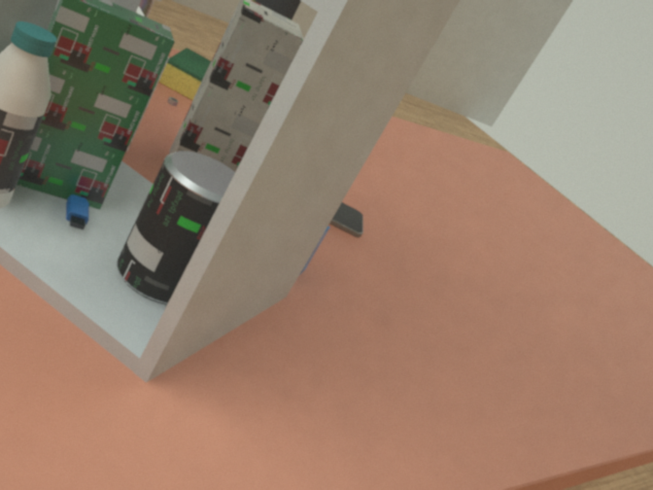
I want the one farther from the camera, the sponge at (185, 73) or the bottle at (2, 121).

sponge

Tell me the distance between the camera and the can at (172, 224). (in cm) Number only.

60.6

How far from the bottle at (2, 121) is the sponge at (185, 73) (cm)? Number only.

54.8

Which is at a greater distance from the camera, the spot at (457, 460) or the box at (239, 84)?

box at (239, 84)

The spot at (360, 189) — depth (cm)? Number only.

118.1

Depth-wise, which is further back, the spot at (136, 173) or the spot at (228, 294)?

spot at (136, 173)

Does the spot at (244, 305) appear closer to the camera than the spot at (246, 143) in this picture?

Yes.

